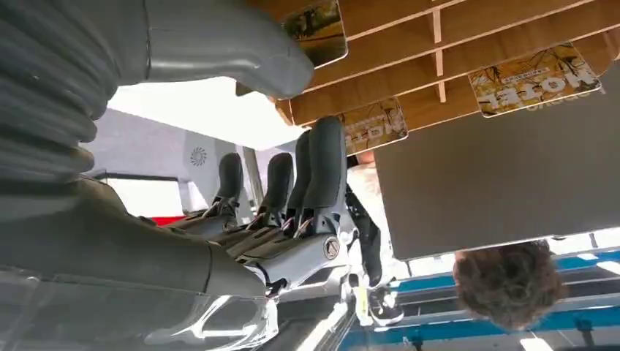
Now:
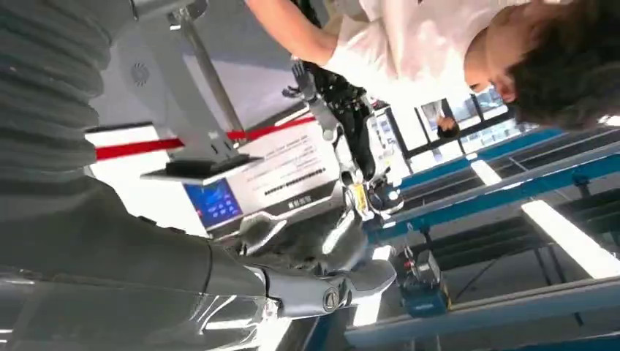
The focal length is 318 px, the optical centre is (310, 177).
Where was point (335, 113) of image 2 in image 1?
[353, 217]
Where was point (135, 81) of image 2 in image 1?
[192, 161]
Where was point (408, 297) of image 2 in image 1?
out of view
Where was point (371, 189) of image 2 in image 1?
[374, 295]
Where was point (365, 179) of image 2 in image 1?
[371, 284]
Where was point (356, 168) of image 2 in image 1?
[364, 272]
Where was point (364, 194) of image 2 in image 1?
[366, 298]
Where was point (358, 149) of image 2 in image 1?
[369, 254]
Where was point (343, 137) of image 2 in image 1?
[357, 240]
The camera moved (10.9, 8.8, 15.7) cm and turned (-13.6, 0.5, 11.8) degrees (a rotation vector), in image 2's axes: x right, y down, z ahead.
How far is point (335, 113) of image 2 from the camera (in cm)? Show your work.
Match in image 1: (353, 217)
Lens distortion: small
Without the rotation = (353, 217) rotated by (13.6, -0.5, -11.8) degrees = (350, 132)
Parallax in y = 132 - 113 = 19 px
Pixels from centre = 132 - 177 = -45 px
Depth = (focal length * move down - pixels from centre * move ahead) / parallax = (318 * 8.8 - (-45) * 15.7) / 19 = (2798.4 - (-706.5)) / 19 = 3504.9 / 19 = 184.5 cm
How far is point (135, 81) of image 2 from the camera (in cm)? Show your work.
Match in image 1: (192, 161)
Lens distortion: small
Without the rotation = (192, 161) rotated by (13.6, -0.5, -11.8) degrees = (176, 110)
Parallax in x = 176 - 135 = 41 px
Pixels from centre = 176 - 310 = -134 px
Depth = (focal length * move right - pixels from centre * move ahead) / parallax = (318 * 10.9 - (-134) * 15.7) / 41 = (3466.2 - (-2103.8)) / 41 = 5570 / 41 = 135.9 cm
